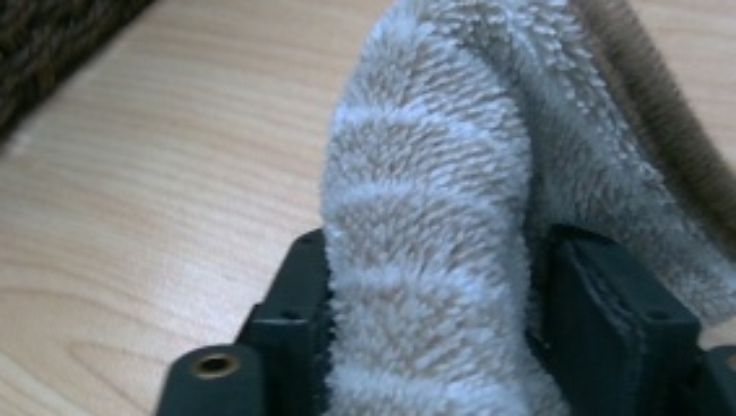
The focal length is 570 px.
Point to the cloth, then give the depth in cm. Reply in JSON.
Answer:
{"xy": [438, 157], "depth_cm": 7.8}

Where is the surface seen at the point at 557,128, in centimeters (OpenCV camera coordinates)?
(2.8, -1.2, 8.2)

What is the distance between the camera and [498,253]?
7.7cm

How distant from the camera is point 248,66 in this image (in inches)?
8.33

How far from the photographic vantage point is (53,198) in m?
0.185

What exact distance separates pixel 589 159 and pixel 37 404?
0.145m

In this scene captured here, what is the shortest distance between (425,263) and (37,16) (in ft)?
0.600

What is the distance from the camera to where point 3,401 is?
148 millimetres

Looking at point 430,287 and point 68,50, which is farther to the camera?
point 68,50

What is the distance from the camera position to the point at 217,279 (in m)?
0.162

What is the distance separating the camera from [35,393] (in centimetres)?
14.8

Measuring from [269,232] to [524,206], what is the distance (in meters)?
0.102

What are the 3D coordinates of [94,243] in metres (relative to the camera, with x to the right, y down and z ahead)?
(-0.081, 0.011, 0.174)

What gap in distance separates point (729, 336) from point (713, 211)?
7.0cm

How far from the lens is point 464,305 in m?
0.073

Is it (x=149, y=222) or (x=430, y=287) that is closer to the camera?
(x=430, y=287)

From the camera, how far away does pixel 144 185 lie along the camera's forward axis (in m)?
0.185

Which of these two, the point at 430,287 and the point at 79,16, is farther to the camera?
the point at 79,16
